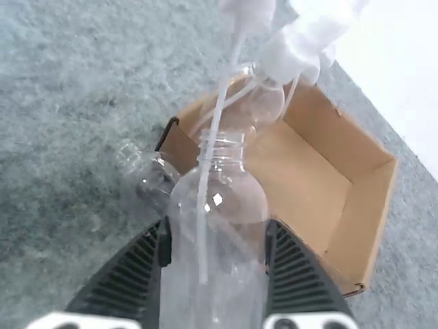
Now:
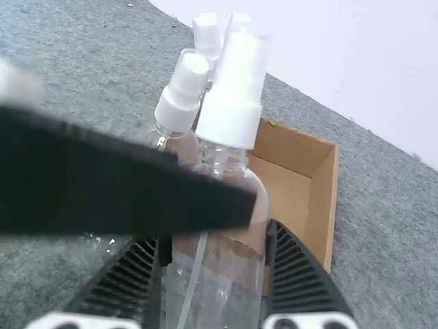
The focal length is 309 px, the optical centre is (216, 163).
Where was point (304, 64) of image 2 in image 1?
[378, 64]
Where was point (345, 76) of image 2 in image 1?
[416, 92]
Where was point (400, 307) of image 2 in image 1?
out of view
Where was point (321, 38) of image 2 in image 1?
[409, 43]
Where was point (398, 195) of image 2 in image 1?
[428, 231]
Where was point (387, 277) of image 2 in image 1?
[397, 307]
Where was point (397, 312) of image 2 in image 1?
out of view
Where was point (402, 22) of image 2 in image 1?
out of view
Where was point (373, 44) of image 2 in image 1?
out of view
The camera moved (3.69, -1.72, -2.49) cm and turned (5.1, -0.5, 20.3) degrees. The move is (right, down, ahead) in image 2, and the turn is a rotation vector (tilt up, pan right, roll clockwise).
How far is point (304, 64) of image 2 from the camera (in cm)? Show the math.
Match in image 1: (378, 64)
Lens distortion: small
Corrected for the turn = (378, 64) rotated by (-5.1, 0.5, -20.3) degrees = (338, 44)
Parallax in x = 338 - 304 = 34 px
Pixels from centre = 338 - 216 = 122 px
Depth = (focal length * move right - pixels from centre * move ahead) / parallax = (309 * 3.69 - 122 * (-2.49)) / 34 = (1140.21 - (-303.78)) / 34 = 1443.99 / 34 = 42.5 cm
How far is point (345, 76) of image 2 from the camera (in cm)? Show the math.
Match in image 1: (416, 92)
Lens distortion: small
Corrected for the turn = (416, 92) rotated by (-5.1, 0.5, -20.3) degrees = (383, 56)
Parallax in x = 383 - 345 = 38 px
Pixels from centre = 383 - 216 = 167 px
Depth = (focal length * move right - pixels from centre * move ahead) / parallax = (309 * 3.69 - 167 * (-2.49)) / 38 = (1140.21 - (-415.83)) / 38 = 1556.04 / 38 = 40.9 cm
